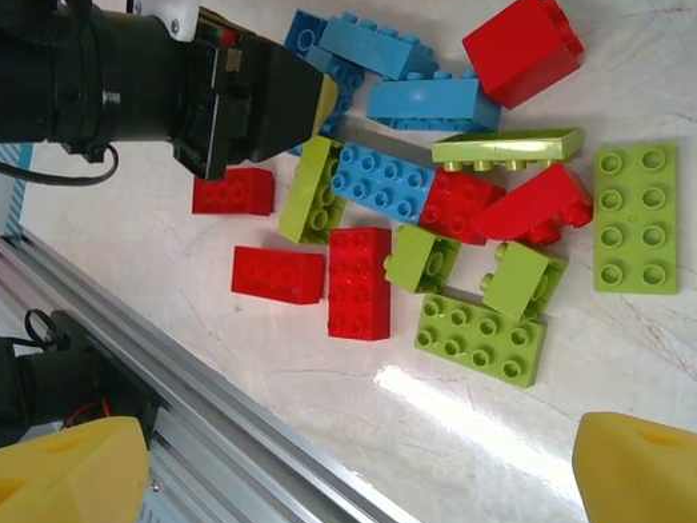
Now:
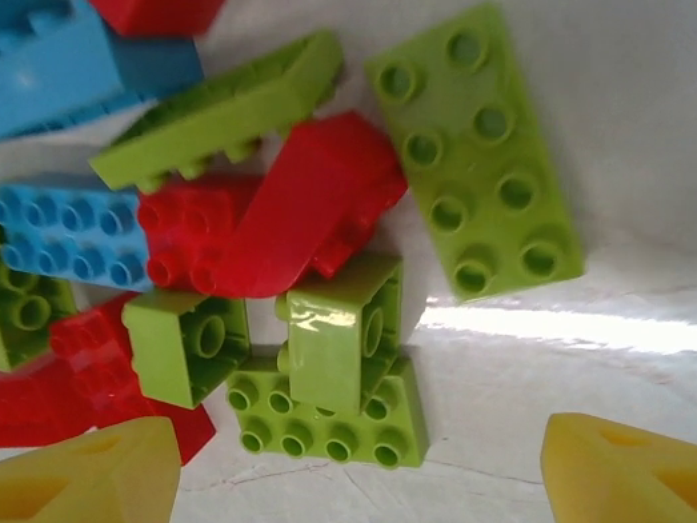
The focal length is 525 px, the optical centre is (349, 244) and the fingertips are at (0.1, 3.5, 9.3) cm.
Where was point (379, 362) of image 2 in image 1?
[530, 310]
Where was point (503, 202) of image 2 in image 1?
[643, 239]
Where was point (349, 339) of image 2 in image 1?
[533, 277]
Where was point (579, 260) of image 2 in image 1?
[674, 286]
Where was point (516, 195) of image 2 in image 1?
[652, 238]
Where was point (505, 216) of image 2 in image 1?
[642, 247]
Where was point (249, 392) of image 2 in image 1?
[439, 307]
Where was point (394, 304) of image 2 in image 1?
[553, 284]
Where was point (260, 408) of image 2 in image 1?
[441, 319]
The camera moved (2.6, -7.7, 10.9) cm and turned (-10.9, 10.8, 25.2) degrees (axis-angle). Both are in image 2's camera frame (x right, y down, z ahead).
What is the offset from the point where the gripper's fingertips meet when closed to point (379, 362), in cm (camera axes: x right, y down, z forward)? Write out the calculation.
Match in image 1: (530, 310)
Lens distortion: small
With the camera's turn undone = (530, 310) rotated by (10.9, -10.8, -25.2) degrees = (417, 153)
Parallax in y = 153 - 362 = -209 px
Pixels from centre = 153 - 244 = -91 px
Depth = (focal length * move down - pixels from centre * move ahead) / parallax = (525 * (-7.7) - (-91) * 10.9) / (-209) = (-4042.5 - (-991.9)) / (-209) = -3050.6 / (-209) = 14.6 cm
Right of the camera = (x - centre x) * depth / focal length = (379 - 349) * 14.6 / 525 = 0.8 cm
Down from the camera = (y - centre y) * depth / focal length = (362 - 244) * 14.6 / 525 = 3.3 cm
From the fingertips = (right, down, depth) - fingertips = (0.8, 3.3, 14.6) - (0.1, 3.5, 9.3) = (0.7, -0.2, 5.3) cm
If I closed now, would that point be between the fingertips? no
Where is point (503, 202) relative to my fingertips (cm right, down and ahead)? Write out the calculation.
Match in image 1: (643, 239)
Lens distortion: small
With the camera's turn undone = (643, 239) rotated by (10.9, -10.8, -25.2) degrees = (486, 45)
Parallax in y = 45 - 202 = -157 px
Pixels from centre = 45 - 244 = -199 px
Depth = (focal length * move down - pixels from centre * move ahead) / parallax = (525 * (-7.7) - (-199) * 10.9) / (-157) = (-4042.5 - (-2169.1)) / (-157) = -1873.4 / (-157) = 11.9 cm
Right of the camera = (x - centre x) * depth / focal length = (503 - 349) * 11.9 / 525 = 3.5 cm
Down from the camera = (y - centre y) * depth / focal length = (202 - 244) * 11.9 / 525 = -1.0 cm
From the fingertips = (right, down, depth) - fingertips = (3.5, -1.0, 11.9) - (0.1, 3.5, 9.3) = (3.4, -4.5, 2.6) cm
If I closed now, would that point be between the fingertips? no
